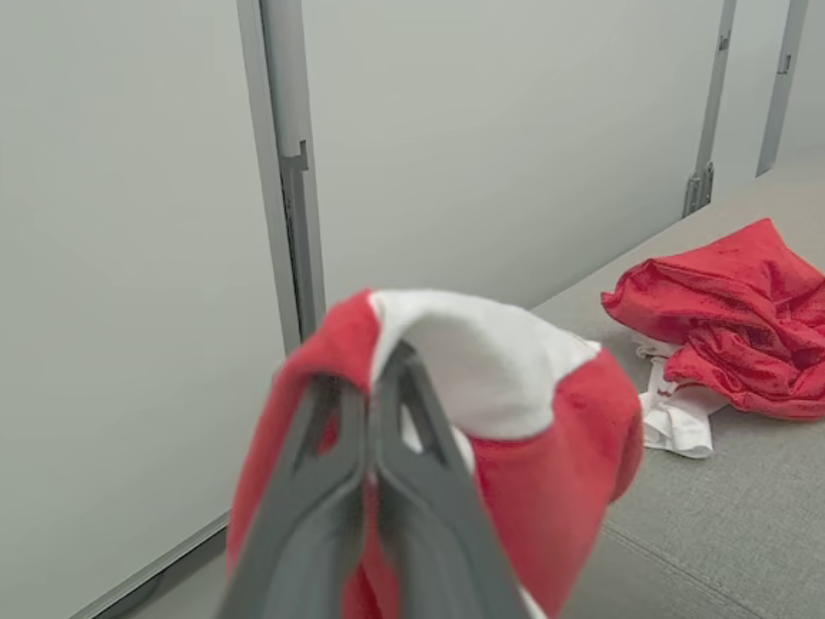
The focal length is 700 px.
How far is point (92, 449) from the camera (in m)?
0.706
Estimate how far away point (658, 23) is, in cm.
122.6
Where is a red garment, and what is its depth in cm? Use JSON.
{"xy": [725, 298], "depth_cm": 51.7}
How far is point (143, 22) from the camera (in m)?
0.613
